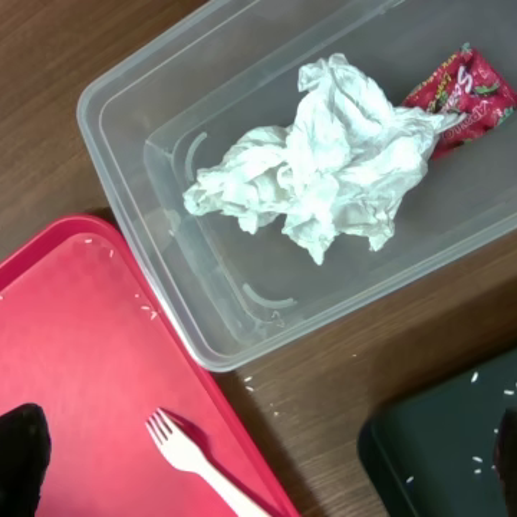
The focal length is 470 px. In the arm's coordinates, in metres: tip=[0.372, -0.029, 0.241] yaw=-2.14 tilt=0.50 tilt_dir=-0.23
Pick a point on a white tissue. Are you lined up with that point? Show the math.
White tissue: pixel (328, 170)
Spot straight below the gripper: (333, 320)
Offset right in the image ~ -0.002 m
Offset up in the image ~ 0.101 m
Image right, in the arm's axes = (cos(yaw), sin(yaw)) = (cos(-2.14), sin(-2.14)) = (-0.539, -0.842)
Image up, in the arm's axes = (-sin(yaw), cos(yaw)) = (0.842, -0.539)
Move = offset right * image right + offset up * image up = -0.002 * (-0.539, -0.842) + 0.101 * (0.842, -0.539) = (0.086, -0.053) m
New position = tip + move = (0.372, -0.029) + (0.086, -0.053) = (0.458, -0.082) m
Length of the move = sqrt(0.086**2 + (-0.053)**2) = 0.101 m
Lined up (within 0.02 m)? 0.101 >= 0.02, so no
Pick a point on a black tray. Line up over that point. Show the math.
Black tray: pixel (424, 438)
Spot straight below the gripper: (333, 320)
Offset right in the image ~ 0.063 m
Offset up in the image ~ -0.081 m
Image right, in the arm's axes = (cos(yaw), sin(yaw)) = (cos(-2.14), sin(-2.14)) = (-0.539, -0.842)
Image up, in the arm's axes = (-sin(yaw), cos(yaw)) = (0.842, -0.539)
Move = offset right * image right + offset up * image up = 0.063 * (-0.539, -0.842) + (-0.081) * (0.842, -0.539) = (-0.102, -0.009) m
New position = tip + move = (0.372, -0.029) + (-0.102, -0.009) = (0.270, -0.038) m
Length of the move = sqrt((-0.102)**2 + (-0.009)**2) = 0.102 m
Lined up already (within 0.02 m)? 0.102 >= 0.02, so no
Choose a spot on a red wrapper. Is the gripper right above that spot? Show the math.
Red wrapper: pixel (466, 88)
Spot straight below the gripper: (333, 320)
Offset right in the image ~ 0.087 m
Offset up in the image ~ 0.157 m
Image right, in the arm's axes = (cos(yaw), sin(yaw)) = (cos(-2.14), sin(-2.14)) = (-0.539, -0.842)
Image up, in the arm's axes = (-sin(yaw), cos(yaw)) = (0.842, -0.539)
Move = offset right * image right + offset up * image up = 0.087 * (-0.539, -0.842) + 0.157 * (0.842, -0.539) = (0.085, -0.158) m
New position = tip + move = (0.372, -0.029) + (0.085, -0.158) = (0.457, -0.187) m
Length of the move = sqrt(0.085**2 + (-0.158)**2) = 0.179 m
Lined up (within 0.02 m)? 0.179 >= 0.02, so no
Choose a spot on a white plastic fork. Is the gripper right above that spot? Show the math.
White plastic fork: pixel (178, 447)
Spot straight below the gripper: (333, 320)
Offset right in the image ~ -0.117 m
Offset up in the image ~ -0.100 m
Image right, in the arm's axes = (cos(yaw), sin(yaw)) = (cos(-2.14), sin(-2.14)) = (-0.539, -0.842)
Image up, in the arm's axes = (-sin(yaw), cos(yaw)) = (0.842, -0.539)
Move = offset right * image right + offset up * image up = -0.117 * (-0.539, -0.842) + (-0.100) * (0.842, -0.539) = (-0.021, 0.152) m
New position = tip + move = (0.372, -0.029) + (-0.021, 0.152) = (0.351, 0.123) m
Length of the move = sqrt((-0.021)**2 + 0.152**2) = 0.153 m
Lined up (within 0.02 m)? 0.153 >= 0.02, so no
